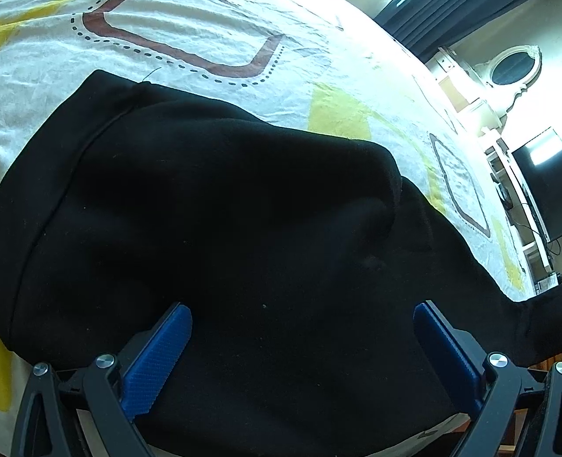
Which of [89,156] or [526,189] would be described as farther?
[526,189]

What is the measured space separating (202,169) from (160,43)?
17.0cm

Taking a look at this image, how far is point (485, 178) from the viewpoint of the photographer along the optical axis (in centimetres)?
73.0

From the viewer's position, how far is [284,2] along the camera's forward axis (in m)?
0.420

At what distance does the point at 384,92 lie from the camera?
1.406 feet

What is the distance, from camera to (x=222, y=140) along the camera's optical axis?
0.122 meters

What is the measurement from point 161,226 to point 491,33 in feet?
12.396

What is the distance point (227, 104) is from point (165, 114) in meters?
0.041

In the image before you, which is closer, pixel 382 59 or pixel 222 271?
pixel 222 271

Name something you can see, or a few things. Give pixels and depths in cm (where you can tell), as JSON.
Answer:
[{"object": "patterned bedsheet", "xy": [216, 23], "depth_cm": 24.0}, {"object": "dark TV", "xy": [553, 185]}, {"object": "white oval-mirror dresser", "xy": [514, 69]}]

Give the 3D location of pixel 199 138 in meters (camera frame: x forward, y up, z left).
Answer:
(0.118, 0.042, 0.038)

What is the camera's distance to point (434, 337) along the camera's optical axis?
0.272ft

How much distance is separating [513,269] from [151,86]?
0.809 metres

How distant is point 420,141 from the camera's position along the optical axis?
41.7 cm

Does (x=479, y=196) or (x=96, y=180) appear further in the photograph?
(x=479, y=196)

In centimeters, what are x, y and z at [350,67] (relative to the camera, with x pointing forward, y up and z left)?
(39.6, 27.7, -11.4)

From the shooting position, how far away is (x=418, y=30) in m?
2.050

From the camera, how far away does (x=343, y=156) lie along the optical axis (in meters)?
0.150
